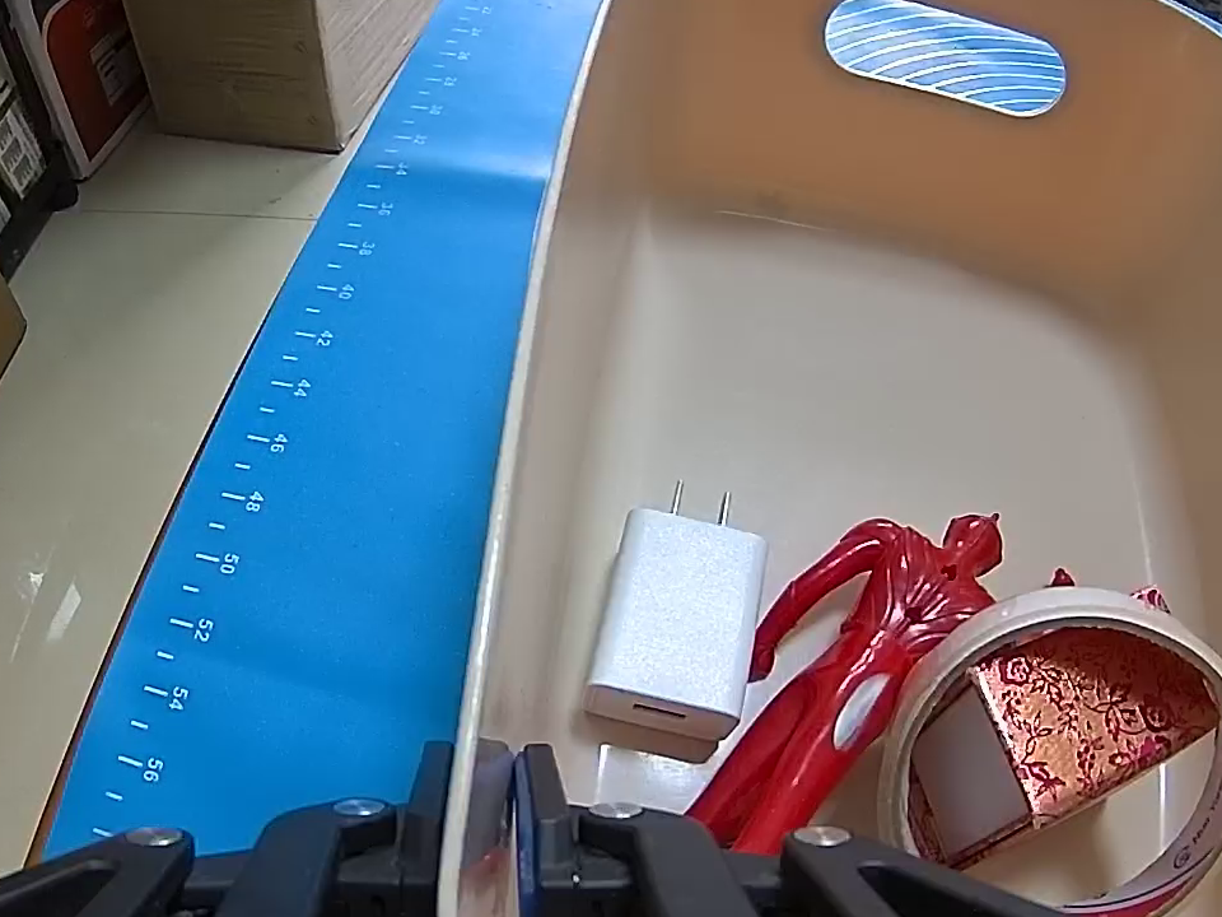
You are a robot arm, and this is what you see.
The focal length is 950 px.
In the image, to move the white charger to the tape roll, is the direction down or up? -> down
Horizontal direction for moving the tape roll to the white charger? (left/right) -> left
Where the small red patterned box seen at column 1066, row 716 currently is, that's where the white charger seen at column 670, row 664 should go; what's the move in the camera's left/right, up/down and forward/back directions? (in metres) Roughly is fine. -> 0.08 right, 0.01 down, 0.04 back
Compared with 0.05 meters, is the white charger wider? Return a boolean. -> False
